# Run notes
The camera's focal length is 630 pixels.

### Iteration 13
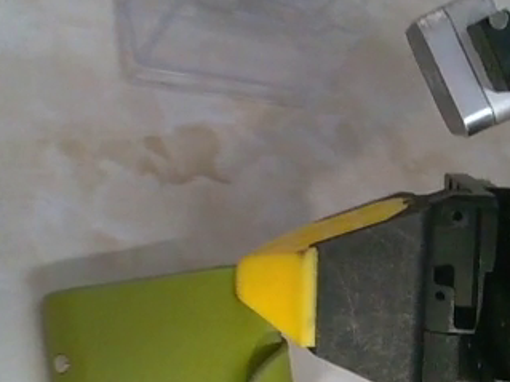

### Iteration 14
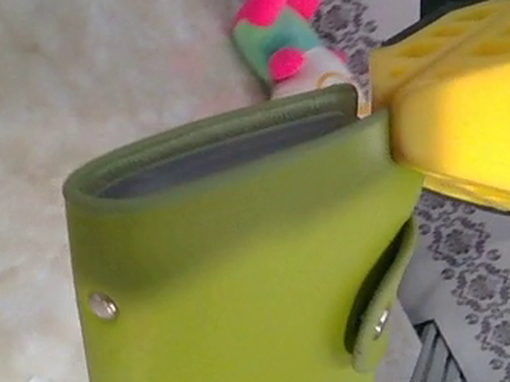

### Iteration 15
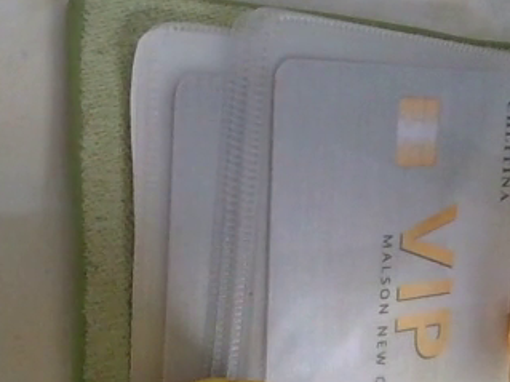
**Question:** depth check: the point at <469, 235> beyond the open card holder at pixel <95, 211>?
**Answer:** yes

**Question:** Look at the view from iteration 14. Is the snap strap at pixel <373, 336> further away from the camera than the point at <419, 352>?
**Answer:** no

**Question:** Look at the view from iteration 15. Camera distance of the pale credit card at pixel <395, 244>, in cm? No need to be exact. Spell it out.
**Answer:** eleven centimetres

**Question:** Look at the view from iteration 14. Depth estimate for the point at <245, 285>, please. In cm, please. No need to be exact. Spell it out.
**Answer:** twelve centimetres

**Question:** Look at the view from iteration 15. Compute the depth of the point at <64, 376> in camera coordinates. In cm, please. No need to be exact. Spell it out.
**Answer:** nine centimetres

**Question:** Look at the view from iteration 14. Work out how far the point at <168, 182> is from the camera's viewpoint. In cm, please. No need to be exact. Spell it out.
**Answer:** eleven centimetres

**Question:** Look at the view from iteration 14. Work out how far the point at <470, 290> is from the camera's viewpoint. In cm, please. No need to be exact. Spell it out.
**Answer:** seventy-four centimetres

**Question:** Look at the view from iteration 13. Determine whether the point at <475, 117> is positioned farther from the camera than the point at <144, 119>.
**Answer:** no

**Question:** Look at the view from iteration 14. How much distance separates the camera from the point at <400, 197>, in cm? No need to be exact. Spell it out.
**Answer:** fourteen centimetres

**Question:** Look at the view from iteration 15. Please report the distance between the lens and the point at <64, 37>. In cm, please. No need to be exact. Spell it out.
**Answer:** eight centimetres

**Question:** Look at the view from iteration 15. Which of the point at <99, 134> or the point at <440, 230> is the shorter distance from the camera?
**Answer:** the point at <99, 134>

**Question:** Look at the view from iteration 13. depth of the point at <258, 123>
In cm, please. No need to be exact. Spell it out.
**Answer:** thirty centimetres

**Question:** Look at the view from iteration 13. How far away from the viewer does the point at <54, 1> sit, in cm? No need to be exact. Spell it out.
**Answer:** twenty-four centimetres

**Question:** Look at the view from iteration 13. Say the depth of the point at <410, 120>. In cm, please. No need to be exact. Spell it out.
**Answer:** thirty-eight centimetres

